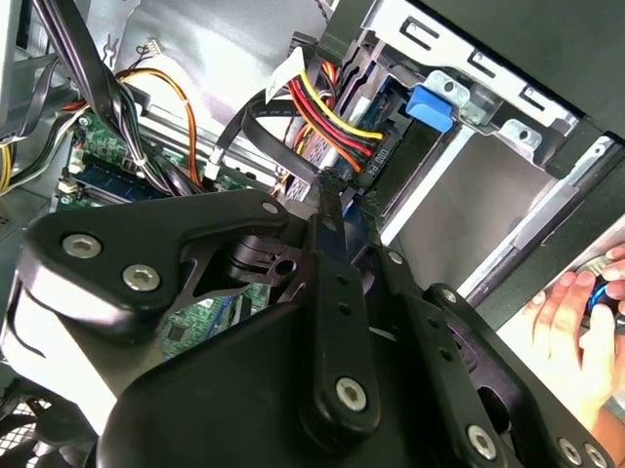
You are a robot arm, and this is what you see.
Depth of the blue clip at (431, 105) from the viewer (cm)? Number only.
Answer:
13.5
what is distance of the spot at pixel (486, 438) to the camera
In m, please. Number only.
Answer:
0.066
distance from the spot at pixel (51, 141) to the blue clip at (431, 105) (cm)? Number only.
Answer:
28.1
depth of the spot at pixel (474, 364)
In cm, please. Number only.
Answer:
10.4
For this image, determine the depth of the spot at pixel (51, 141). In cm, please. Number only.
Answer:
28.6
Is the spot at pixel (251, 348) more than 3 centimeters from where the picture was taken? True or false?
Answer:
True
